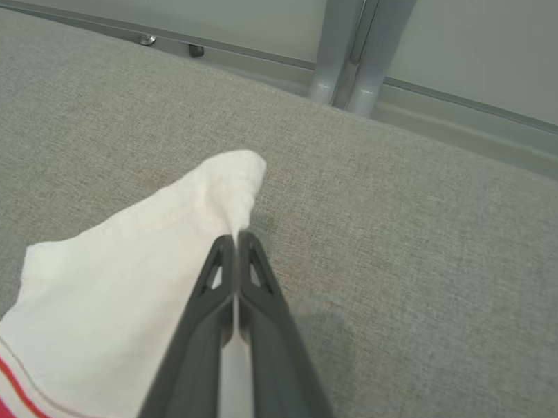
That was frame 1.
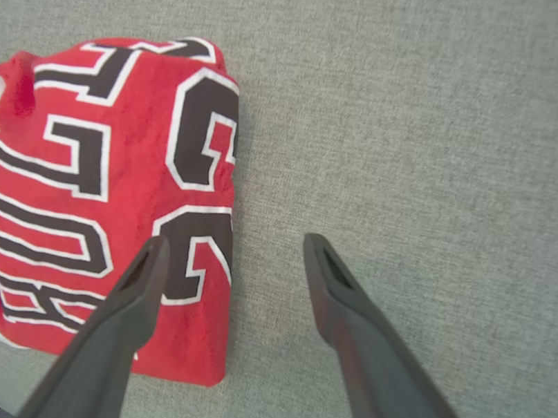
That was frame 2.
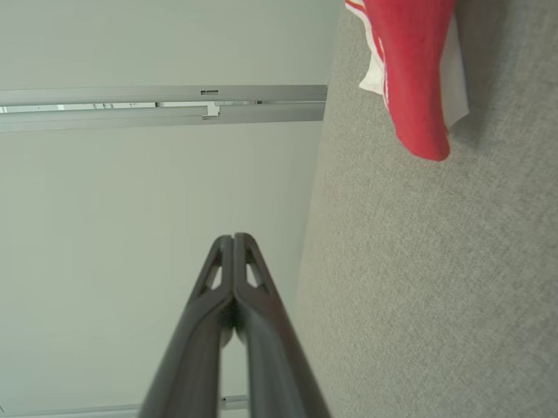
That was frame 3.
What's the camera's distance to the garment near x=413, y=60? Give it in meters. 0.149 meters
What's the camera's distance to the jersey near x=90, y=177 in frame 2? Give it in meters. 0.129 meters
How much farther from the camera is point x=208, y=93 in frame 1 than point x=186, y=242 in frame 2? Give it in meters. 0.072 meters
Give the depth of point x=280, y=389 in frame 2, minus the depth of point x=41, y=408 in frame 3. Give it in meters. -0.746 meters
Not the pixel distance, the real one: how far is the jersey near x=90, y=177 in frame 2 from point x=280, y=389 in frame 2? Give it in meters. 0.126 meters
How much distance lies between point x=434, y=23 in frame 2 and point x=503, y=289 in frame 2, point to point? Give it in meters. 0.114 meters
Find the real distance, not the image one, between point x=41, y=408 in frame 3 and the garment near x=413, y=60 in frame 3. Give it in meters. 1.271 meters
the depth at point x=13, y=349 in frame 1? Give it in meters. 0.129 meters
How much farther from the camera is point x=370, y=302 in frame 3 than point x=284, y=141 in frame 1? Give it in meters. 0.075 meters
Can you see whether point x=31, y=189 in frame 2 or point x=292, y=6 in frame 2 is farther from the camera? Point x=292, y=6 in frame 2
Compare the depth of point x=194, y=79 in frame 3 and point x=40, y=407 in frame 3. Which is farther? Point x=40, y=407 in frame 3
